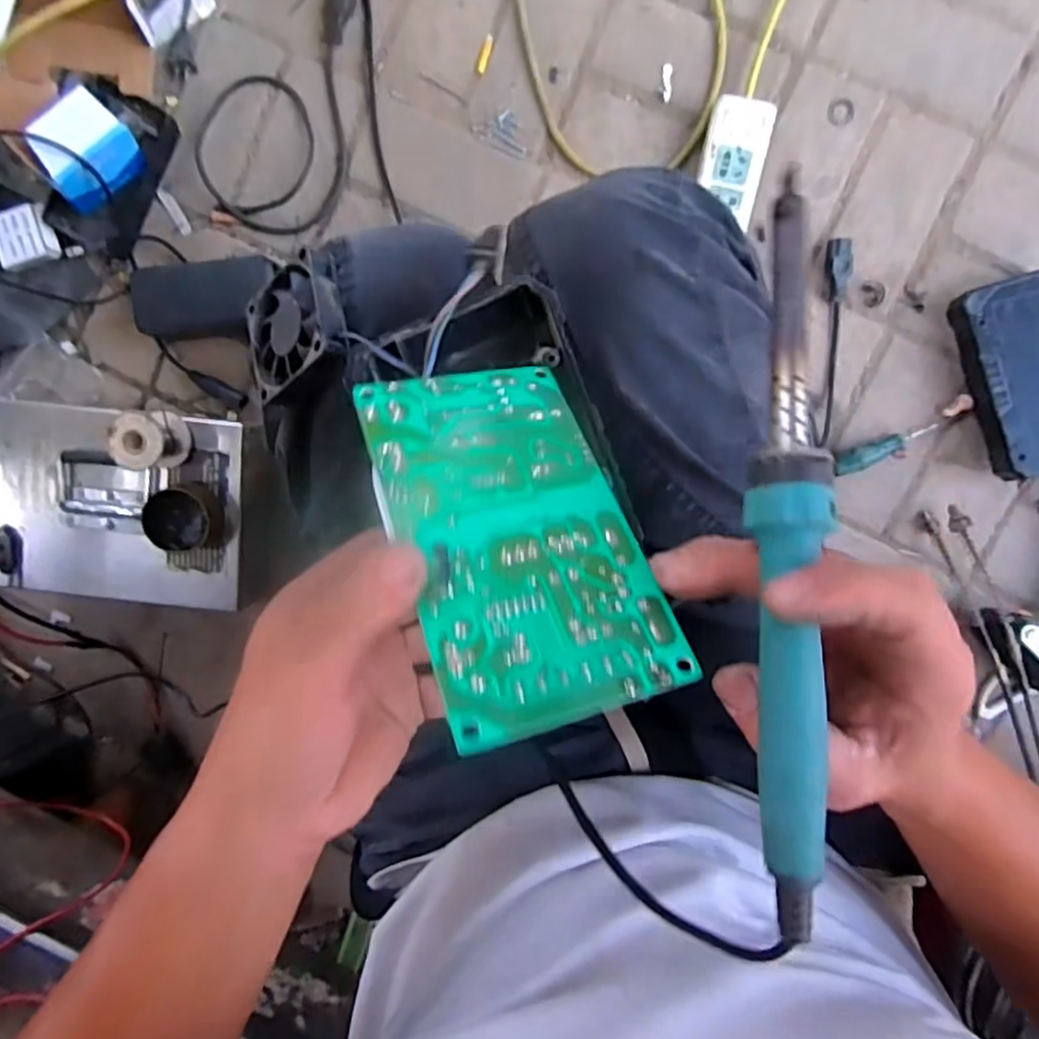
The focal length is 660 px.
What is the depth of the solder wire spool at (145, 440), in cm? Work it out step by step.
Edge pixels: (107, 440), (192, 440)
Real size across the line of sight: about 8.2 cm
Size in pixels = 192 - 107 = 85 px
Depth = focal length * real size / size in pixels = 660 * 8.2 / 85 = 63.7 cm
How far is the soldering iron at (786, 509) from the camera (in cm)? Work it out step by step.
Edge pixels: (790, 169), (786, 937)
Real size across the line of sight: about 24.0 cm
Size in pixels = sqrt((790 - 786)^2 + (937 - 169)^2) = 768 px
Depth = focal length * real size / size in pixels = 660 * 24.0 / 768 = 20.6 cm
